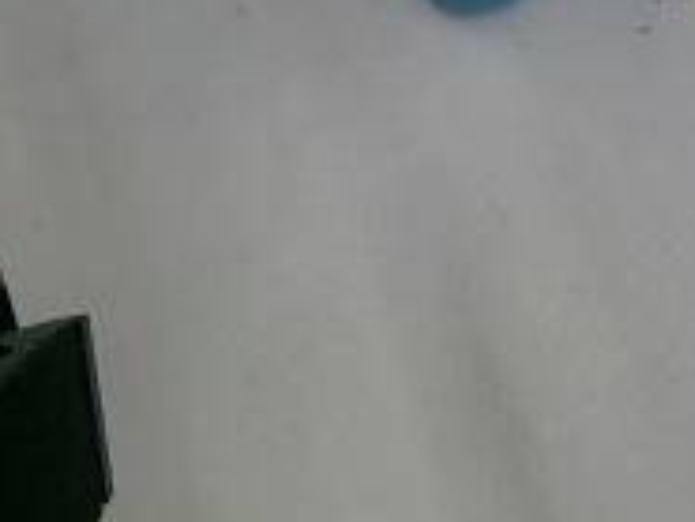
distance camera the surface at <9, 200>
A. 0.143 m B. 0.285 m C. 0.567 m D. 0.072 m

B

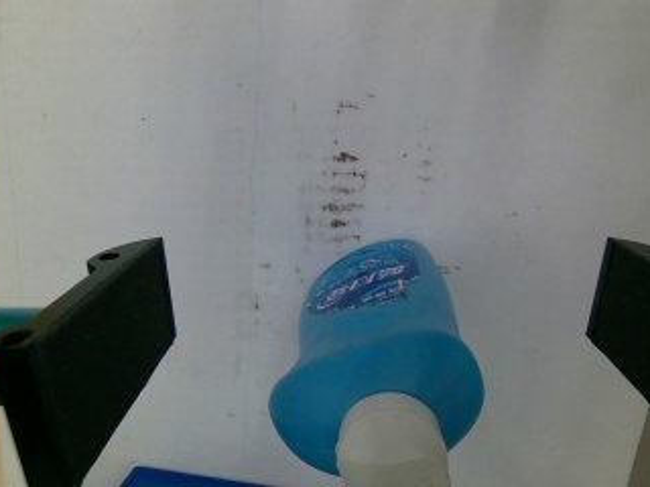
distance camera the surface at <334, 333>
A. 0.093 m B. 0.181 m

B

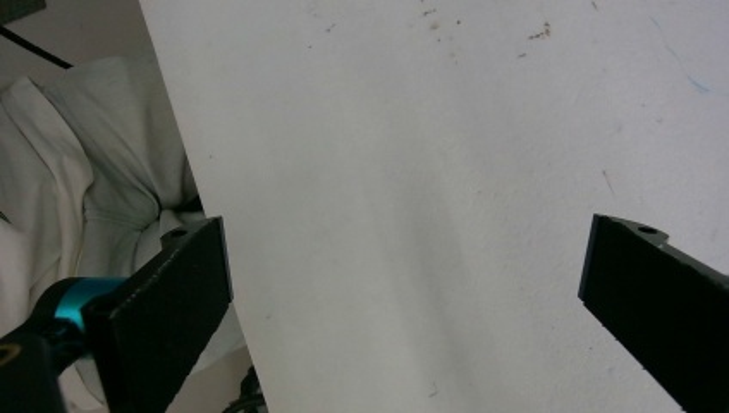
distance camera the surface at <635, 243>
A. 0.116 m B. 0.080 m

B

